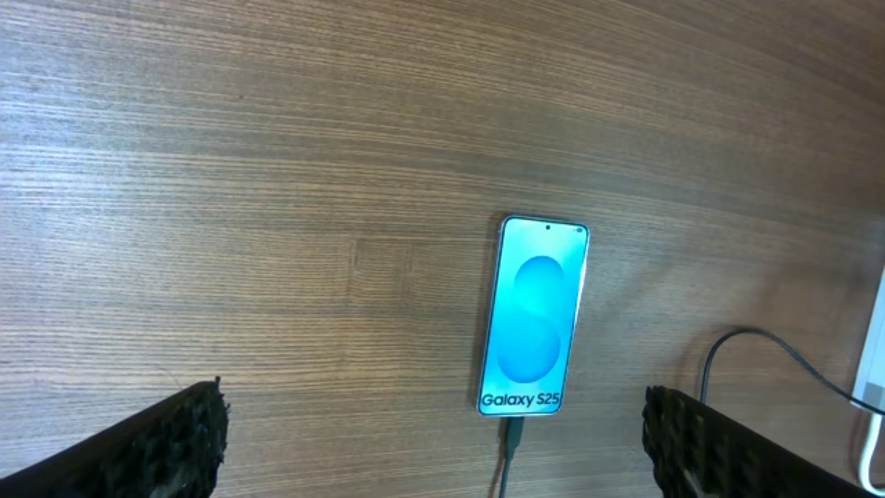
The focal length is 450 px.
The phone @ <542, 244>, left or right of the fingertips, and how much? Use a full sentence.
The sideways correction needed to align the end effector with the phone @ <542, 244> is 7.1 cm right.
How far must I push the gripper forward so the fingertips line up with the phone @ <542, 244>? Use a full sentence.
Ignoring sideways offset, the phone @ <542, 244> is ahead of the fingertips along the gripper's pointing direction by 21.7 cm.
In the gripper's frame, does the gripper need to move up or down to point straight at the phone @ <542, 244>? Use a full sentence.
In gripper coordinates, the vertical direction toward the phone @ <542, 244> is down.
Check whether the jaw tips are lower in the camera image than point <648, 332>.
Yes.
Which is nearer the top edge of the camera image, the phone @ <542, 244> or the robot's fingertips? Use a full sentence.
The phone @ <542, 244> is nearer the top of the camera image than the robot's fingertips.
